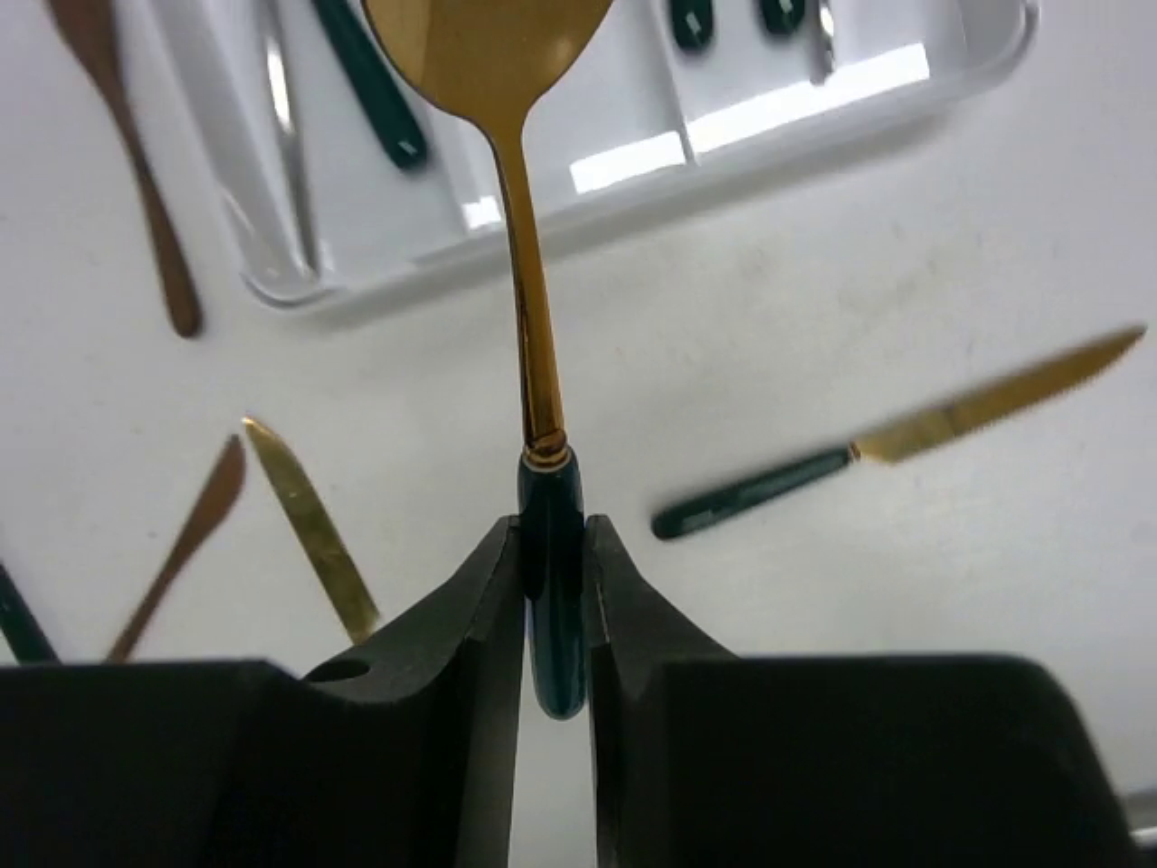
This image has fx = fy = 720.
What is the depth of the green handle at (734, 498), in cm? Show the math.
Real span ≈ 8.5 cm
Endpoints: (652, 531), (853, 453)
Span in pixels = √((853 − 652)² + (531 − 453)²) = 216 px
Depth = focal length × real span / span in pixels = 720 × 8.5 / 216 = 28.3 cm
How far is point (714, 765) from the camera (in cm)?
3.1
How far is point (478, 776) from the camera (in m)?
0.08
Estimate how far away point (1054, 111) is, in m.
0.25
